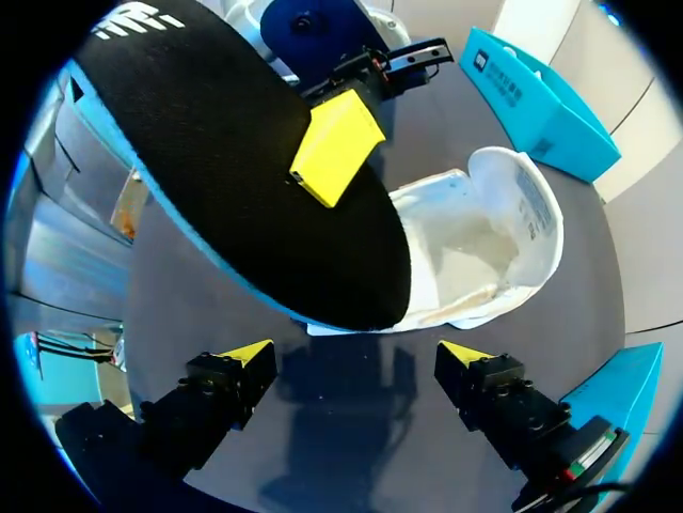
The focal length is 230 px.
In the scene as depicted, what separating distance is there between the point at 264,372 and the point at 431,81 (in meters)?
0.53

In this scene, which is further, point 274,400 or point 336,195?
point 274,400

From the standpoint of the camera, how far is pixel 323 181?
0.229ft

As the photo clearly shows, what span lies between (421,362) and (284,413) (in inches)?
5.76

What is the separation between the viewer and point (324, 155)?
67 mm

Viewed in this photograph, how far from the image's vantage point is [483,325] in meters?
0.21

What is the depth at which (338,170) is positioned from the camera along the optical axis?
0.07 metres

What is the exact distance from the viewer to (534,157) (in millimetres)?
280

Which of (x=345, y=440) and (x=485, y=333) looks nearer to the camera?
(x=345, y=440)

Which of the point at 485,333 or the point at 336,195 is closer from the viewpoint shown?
the point at 336,195

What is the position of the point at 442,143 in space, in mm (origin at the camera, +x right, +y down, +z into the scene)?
(125, -173, 277)

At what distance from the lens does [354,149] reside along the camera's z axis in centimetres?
7.3

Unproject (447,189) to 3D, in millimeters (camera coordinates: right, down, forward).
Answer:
(58, -46, 129)

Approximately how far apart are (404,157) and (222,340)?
0.31 m

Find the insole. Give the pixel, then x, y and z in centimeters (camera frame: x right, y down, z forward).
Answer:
(236, 160), at (-3.1, -2.7, 4.8)

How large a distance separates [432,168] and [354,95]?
0.749 ft

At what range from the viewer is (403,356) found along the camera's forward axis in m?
0.20

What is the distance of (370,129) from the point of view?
74 mm
